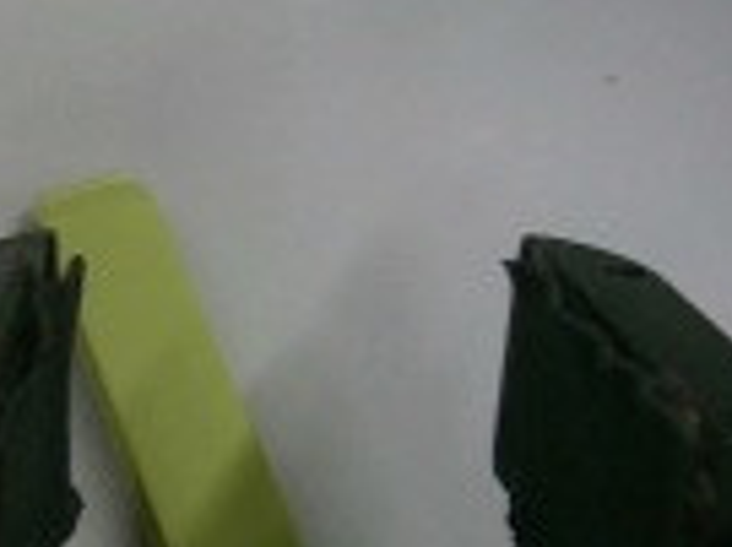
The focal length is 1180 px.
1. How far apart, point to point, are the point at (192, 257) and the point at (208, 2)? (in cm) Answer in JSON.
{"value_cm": 3.8}
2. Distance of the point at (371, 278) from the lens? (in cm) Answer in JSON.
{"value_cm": 14.6}
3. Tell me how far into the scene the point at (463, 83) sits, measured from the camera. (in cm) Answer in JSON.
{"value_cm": 16.2}
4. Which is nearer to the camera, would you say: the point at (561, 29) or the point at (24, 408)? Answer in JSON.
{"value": "point at (24, 408)"}
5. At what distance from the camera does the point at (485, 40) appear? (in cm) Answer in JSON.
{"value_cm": 16.6}
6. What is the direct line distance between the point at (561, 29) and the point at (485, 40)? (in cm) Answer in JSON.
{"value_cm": 1.2}
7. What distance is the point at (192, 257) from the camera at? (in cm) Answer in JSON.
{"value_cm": 14.1}
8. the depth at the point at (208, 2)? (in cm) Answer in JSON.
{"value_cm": 15.7}
